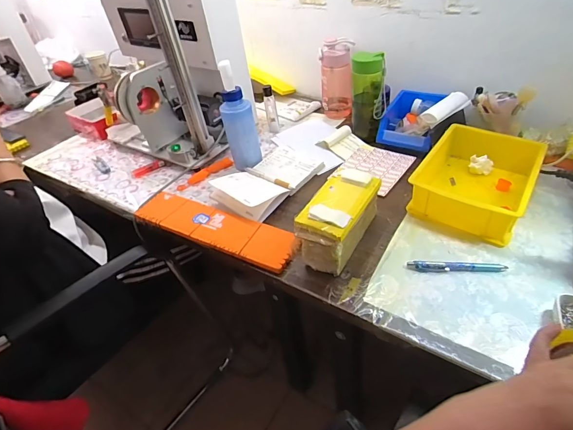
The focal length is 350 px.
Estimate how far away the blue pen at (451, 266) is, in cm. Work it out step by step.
Opposite edges: (406, 266), (508, 269)
Physical span parallel to the image plane ≈ 15.5 cm
Span in the image = sqrt((508 - 406)^2 + (269 - 266)^2) = 102 px
Distance = focal length * physical span / span in the image = 350 * 15.5 / 102 = 53.2 cm
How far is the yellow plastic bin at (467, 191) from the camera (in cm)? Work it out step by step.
Opposite edges: (415, 169), (527, 208)
Physical span parallel to the image plane ≈ 21.6 cm
Span in the image = sqrt((527 - 415)^2 + (208 - 169)^2) = 119 px
Distance = focal length * physical span / span in the image = 350 * 21.6 / 119 = 63.5 cm
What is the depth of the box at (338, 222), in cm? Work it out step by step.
Opposite edges: (363, 171), (306, 266)
Physical span parallel to the image plane ≈ 17.9 cm
Span in the image = sqrt((363 - 306)^2 + (266 - 171)^2) = 111 px
Distance = focal length * physical span / span in the image = 350 * 17.9 / 111 = 56.4 cm
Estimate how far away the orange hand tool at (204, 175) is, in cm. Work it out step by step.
Opposite edges: (176, 189), (232, 159)
Physical span parallel to the image plane ≈ 14.3 cm
Span in the image = sqrt((232 - 176)^2 + (189 - 159)^2) = 64 px
Distance = focal length * physical span / span in the image = 350 * 14.3 / 64 = 78.2 cm
